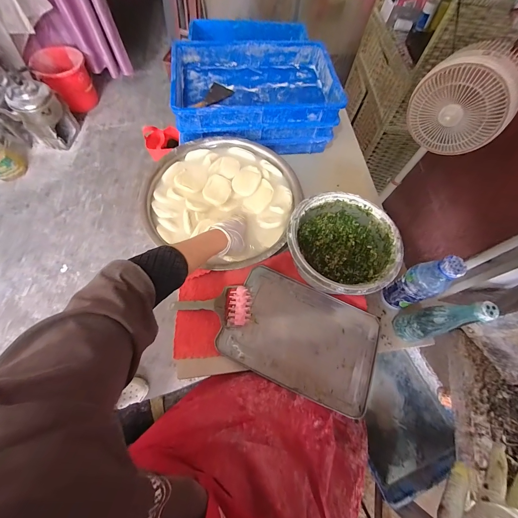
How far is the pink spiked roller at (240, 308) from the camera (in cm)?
57.1
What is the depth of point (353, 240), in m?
0.537
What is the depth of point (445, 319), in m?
0.463
